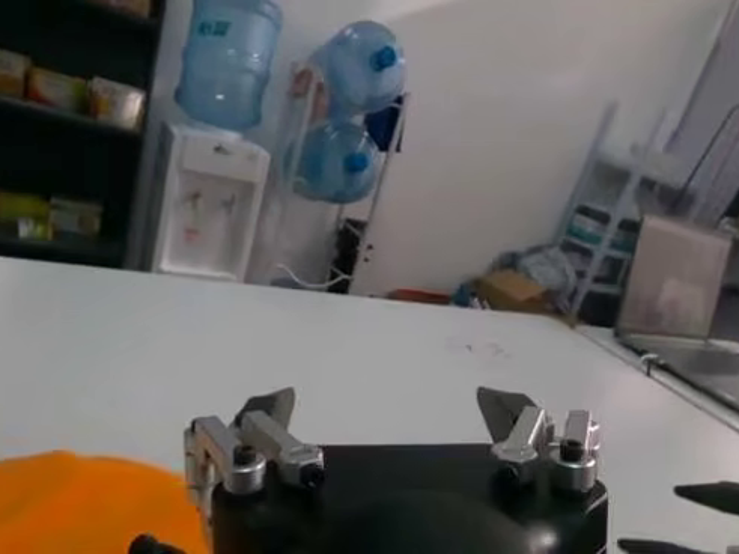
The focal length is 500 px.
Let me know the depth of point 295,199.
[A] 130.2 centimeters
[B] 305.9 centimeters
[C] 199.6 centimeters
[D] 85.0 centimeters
C
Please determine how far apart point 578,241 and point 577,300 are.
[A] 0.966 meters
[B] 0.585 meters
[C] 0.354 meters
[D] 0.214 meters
C
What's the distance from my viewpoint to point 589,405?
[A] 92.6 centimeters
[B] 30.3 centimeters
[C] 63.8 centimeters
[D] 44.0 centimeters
C
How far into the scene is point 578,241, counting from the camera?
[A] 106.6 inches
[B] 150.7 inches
A
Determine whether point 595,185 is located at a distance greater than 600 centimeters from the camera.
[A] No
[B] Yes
A
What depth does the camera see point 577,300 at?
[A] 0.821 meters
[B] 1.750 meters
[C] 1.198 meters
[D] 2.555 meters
D
